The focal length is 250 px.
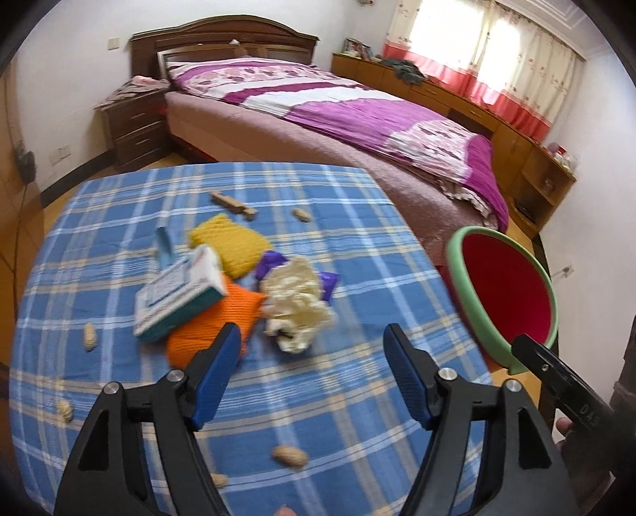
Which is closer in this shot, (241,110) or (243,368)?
(243,368)

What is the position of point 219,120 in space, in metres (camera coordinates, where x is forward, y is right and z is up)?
(0.945, -0.449, 0.666)

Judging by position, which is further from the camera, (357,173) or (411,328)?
(357,173)

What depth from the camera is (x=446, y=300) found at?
269 mm

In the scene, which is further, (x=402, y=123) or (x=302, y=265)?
(x=402, y=123)

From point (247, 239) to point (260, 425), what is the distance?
185 mm

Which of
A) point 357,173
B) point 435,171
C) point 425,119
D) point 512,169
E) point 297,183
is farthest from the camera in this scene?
point 512,169

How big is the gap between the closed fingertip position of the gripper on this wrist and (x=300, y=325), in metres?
0.06

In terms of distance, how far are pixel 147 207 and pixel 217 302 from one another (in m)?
0.22

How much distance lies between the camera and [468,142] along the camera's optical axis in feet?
3.46

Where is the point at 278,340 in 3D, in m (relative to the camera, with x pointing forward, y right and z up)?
(0.192, -0.030, -0.064)

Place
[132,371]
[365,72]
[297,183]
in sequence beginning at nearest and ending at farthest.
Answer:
[132,371], [297,183], [365,72]

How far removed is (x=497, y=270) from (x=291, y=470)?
0.47 metres

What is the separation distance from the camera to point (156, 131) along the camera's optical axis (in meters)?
1.20

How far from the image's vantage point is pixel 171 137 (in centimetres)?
132.1

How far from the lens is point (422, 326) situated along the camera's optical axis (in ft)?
0.78

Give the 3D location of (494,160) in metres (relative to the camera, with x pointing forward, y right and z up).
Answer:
(2.032, 2.028, 1.154)

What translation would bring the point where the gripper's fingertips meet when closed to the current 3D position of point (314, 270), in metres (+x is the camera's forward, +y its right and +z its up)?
(0.073, -0.001, 0.028)

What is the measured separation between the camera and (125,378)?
0.471 feet

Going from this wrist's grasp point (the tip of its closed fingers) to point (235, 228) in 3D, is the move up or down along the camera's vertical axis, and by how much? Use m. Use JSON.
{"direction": "up", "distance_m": 0.073}

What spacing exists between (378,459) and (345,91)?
1870 millimetres

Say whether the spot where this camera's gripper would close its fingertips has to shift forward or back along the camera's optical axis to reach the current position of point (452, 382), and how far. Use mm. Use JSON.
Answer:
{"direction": "back", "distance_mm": 64}

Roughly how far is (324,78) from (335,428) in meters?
2.43

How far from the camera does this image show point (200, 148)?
1.15 m

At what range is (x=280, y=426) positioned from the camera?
155mm

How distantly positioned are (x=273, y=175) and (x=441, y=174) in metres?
0.55

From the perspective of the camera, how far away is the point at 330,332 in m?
0.22
